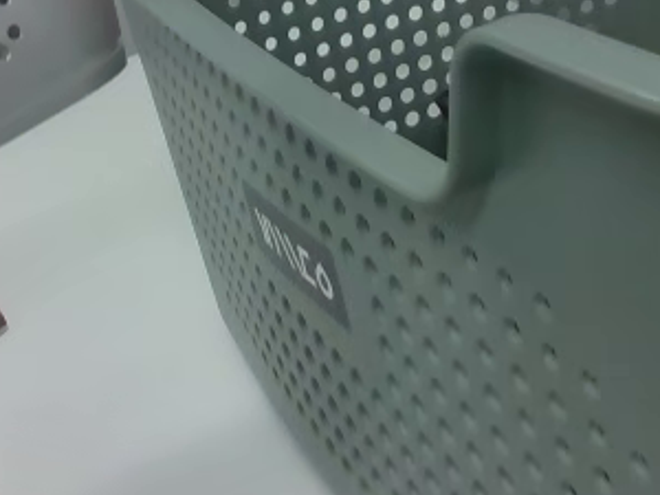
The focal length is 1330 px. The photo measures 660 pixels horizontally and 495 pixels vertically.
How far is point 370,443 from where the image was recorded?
33.3 cm

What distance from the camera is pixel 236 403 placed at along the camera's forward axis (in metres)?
0.451

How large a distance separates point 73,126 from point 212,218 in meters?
0.290

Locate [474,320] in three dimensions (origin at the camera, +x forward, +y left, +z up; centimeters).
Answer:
(24.5, -2.6, -1.3)

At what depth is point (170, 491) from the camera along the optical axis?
1.382 feet

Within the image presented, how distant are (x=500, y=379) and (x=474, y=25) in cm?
29.4

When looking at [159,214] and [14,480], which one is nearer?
[14,480]

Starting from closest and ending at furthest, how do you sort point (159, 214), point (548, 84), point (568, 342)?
point (548, 84) → point (568, 342) → point (159, 214)

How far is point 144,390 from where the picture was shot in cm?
47.0

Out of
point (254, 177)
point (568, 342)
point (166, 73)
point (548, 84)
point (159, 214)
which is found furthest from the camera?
point (159, 214)

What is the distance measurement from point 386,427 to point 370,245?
0.191ft

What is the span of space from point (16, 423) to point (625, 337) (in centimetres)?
31.2

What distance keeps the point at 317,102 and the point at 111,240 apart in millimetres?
318

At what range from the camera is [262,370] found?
42.6 centimetres

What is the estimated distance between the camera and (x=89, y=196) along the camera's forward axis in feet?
1.987

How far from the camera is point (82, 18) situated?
0.690ft

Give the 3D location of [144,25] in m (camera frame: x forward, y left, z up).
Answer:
(0.389, 0.055, 0.065)

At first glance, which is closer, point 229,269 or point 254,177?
point 254,177

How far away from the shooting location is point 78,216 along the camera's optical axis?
1.940 ft

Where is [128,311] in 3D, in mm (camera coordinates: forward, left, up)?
(516, 78, -25)

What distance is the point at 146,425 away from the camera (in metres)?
0.453

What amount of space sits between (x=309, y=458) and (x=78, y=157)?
0.929 feet
